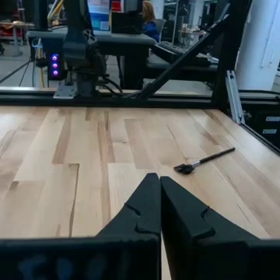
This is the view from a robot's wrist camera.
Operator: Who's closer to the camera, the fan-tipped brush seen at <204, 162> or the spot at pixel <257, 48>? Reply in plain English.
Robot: The fan-tipped brush seen at <204, 162>, it seems.
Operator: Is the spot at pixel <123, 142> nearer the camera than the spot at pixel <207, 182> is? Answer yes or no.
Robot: No
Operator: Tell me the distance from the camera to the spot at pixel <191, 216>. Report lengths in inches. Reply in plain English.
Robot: It's 2.7 inches away.
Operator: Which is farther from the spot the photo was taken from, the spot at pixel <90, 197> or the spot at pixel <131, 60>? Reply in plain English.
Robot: Looks like the spot at pixel <131, 60>.
